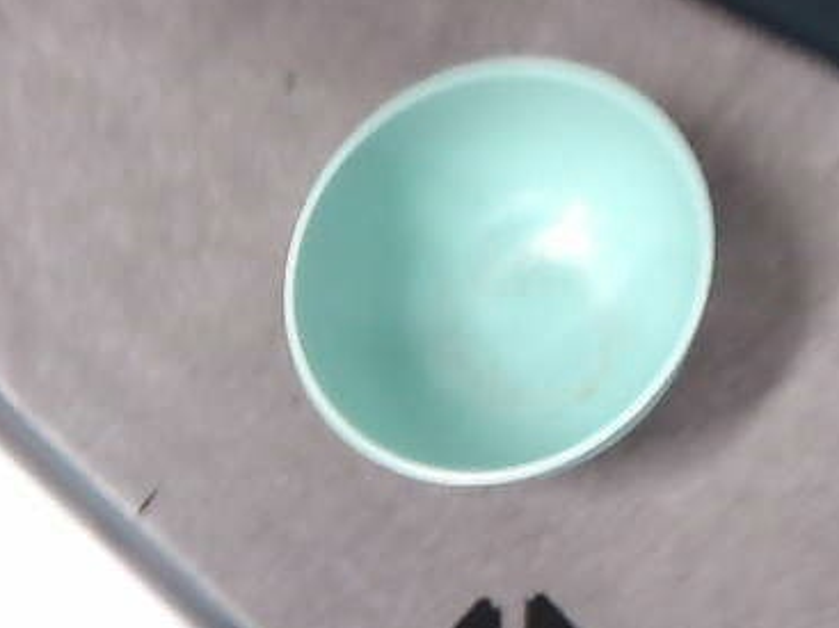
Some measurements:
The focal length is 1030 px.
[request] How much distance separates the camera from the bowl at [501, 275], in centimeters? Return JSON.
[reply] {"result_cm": 33.2}
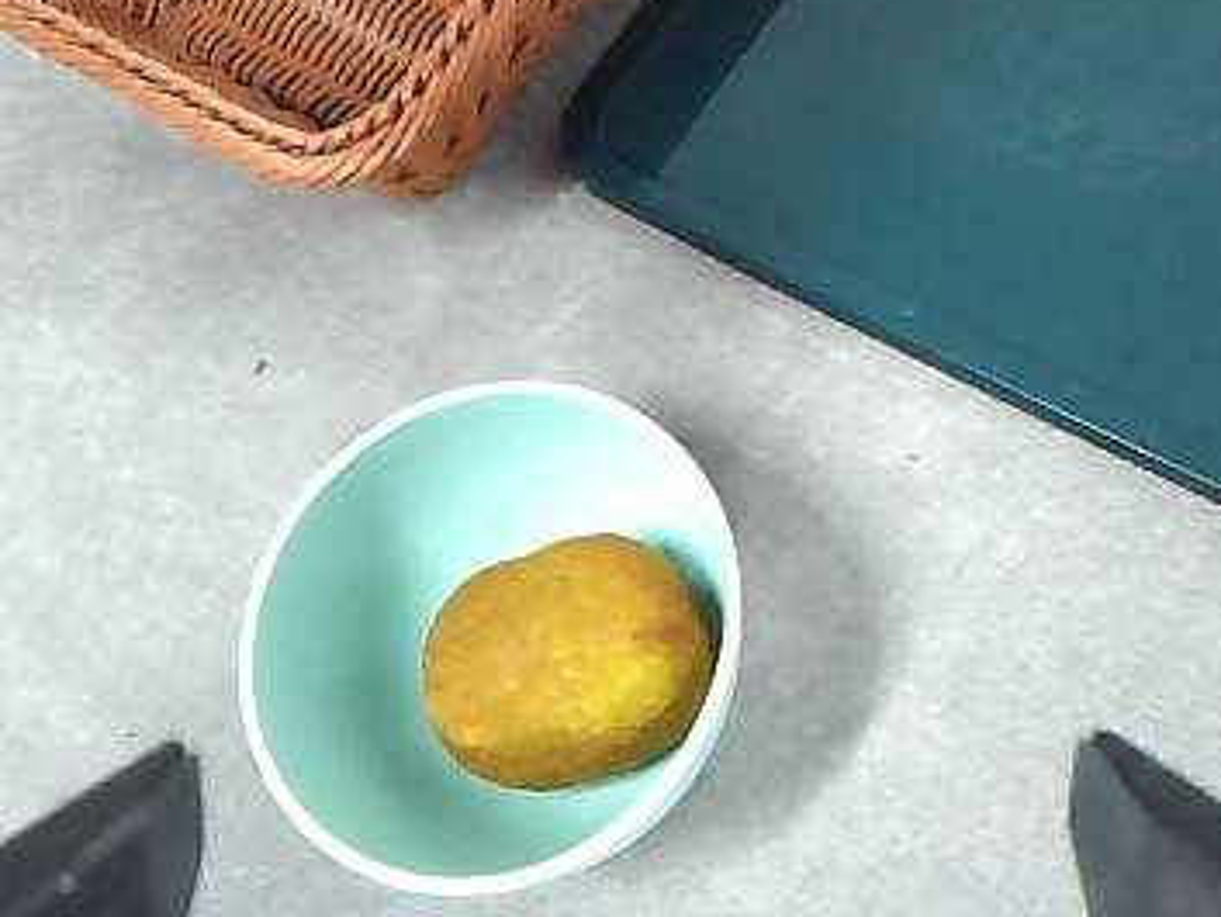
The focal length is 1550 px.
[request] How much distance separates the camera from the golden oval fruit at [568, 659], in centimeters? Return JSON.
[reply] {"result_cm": 35.3}
